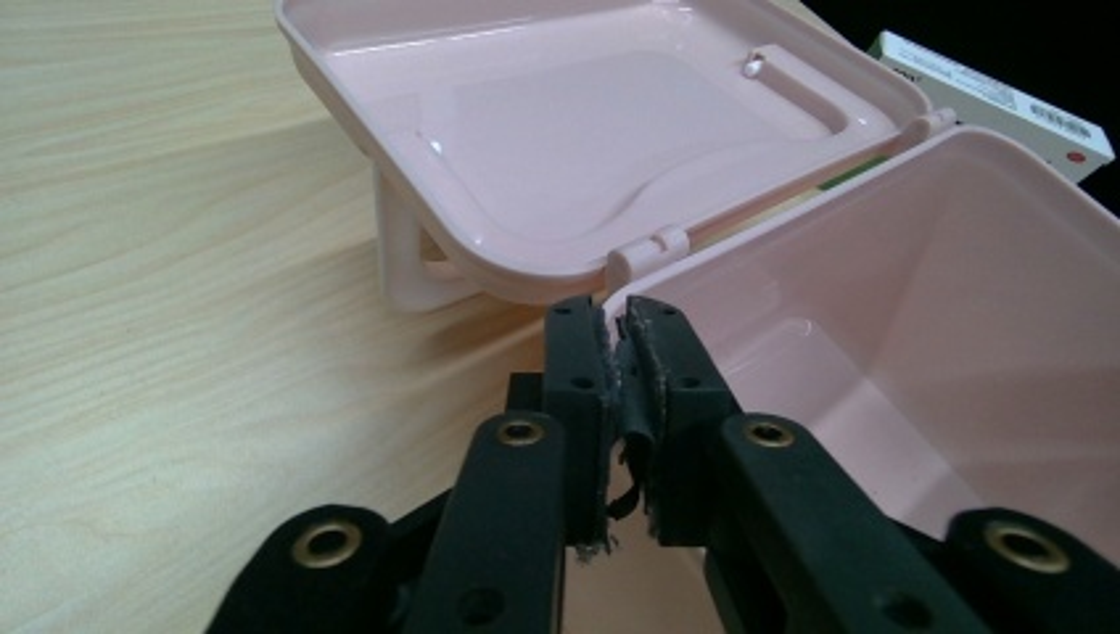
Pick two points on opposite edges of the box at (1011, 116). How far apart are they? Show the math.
Actual size ≈ 14.3 cm
Endpoints: (872, 47), (1106, 164)
Apparent size = √((1106 - 872)² + (164 - 47)²) = 262 px
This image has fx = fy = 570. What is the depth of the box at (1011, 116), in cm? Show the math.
Distance from the camera = focal length · actual size / apparent size = 570 · 14.3 / 262 = 31.1 cm
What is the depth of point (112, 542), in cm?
18.4
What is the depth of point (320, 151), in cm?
29.4
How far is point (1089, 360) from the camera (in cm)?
21.8
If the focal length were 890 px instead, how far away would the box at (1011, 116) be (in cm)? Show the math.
Distance from the camera = focal length · actual size / apparent size = 890 · 14.3 / 262 = 48.6 cm
